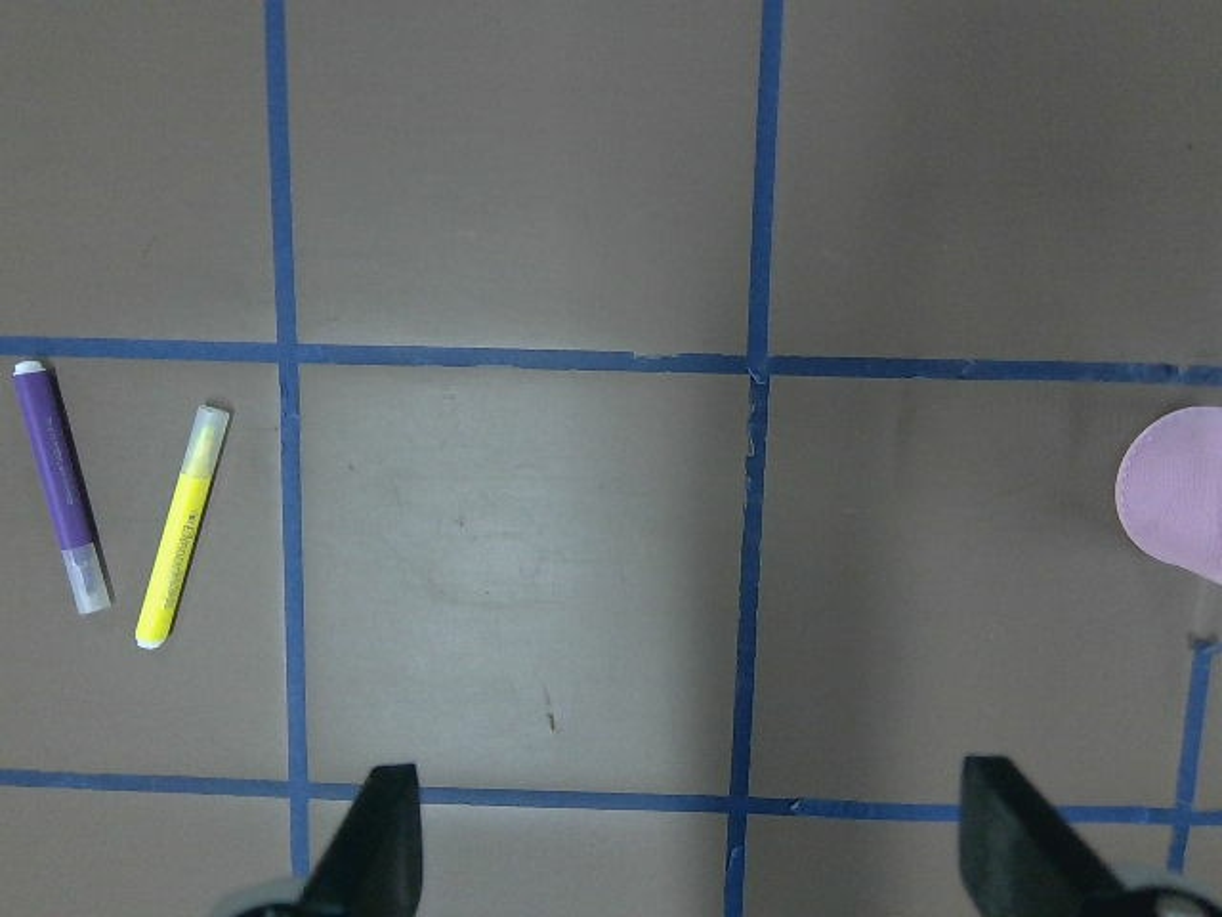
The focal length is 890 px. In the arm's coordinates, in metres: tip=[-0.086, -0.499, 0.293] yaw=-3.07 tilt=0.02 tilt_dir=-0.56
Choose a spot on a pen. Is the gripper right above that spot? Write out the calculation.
Pen: at (41, 402)
Where the gripper would land: (652, 512)
Offset right in the picture ≈ -0.310 m
Offset up in the picture ≈ 0.064 m
Picture right, in the arm's axes = (cos(yaw), sin(yaw)) = (cos(-3.07), sin(-3.07)) = (-0.997, -0.072)
Picture up, in the arm's axes = (-sin(yaw), cos(yaw)) = (0.072, -0.997)
Move = offset right × picture right + offset up × picture up = -0.310 × (-0.997, -0.072) + 0.064 × (0.072, -0.997) = (0.314, -0.041) m
Goal = tip + move = (-0.086, -0.499) + (0.314, -0.041) = (0.228, -0.540) m
Length of the move = √(0.314² + (-0.041)²) = 0.317 m
Lined up (within 0.02 m)? 0.317 ≥ 0.02, so no
